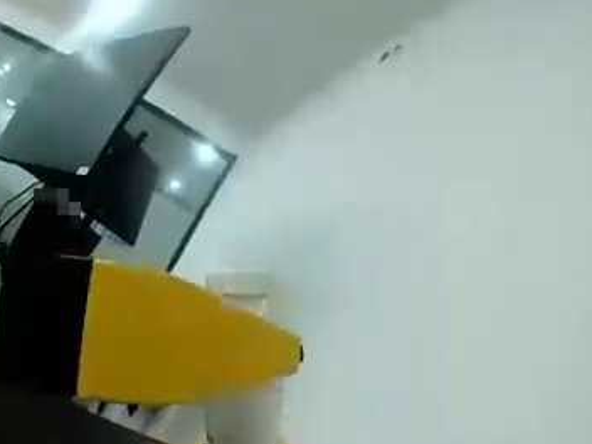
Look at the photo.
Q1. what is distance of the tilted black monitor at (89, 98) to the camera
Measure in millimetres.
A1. The depth is 612 mm.

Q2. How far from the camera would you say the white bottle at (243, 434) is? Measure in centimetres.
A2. Approximately 8.4 cm.

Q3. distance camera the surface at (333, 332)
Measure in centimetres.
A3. The depth is 71.5 cm.

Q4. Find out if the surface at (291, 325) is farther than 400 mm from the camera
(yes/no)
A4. yes

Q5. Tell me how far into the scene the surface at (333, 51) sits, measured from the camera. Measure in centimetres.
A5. The depth is 170.3 cm.

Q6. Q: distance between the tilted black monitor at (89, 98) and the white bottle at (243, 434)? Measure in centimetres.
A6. About 73.4 cm.

